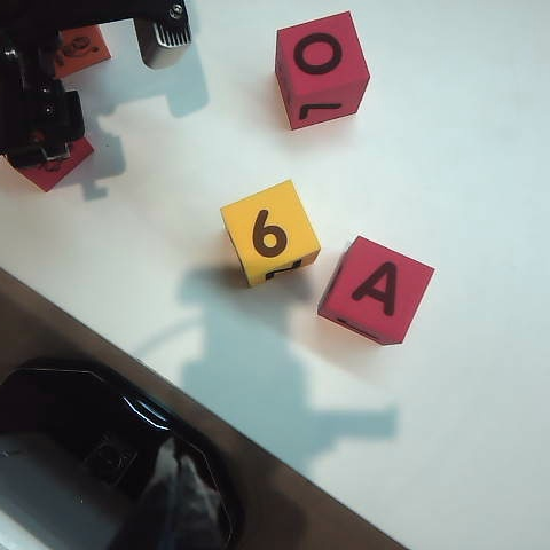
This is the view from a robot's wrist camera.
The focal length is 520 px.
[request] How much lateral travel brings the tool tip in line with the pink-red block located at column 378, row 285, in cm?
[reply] 9.8 cm right
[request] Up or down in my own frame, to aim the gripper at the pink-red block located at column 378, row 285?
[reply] down
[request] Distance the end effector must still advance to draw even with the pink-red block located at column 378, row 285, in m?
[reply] about 0.209 m
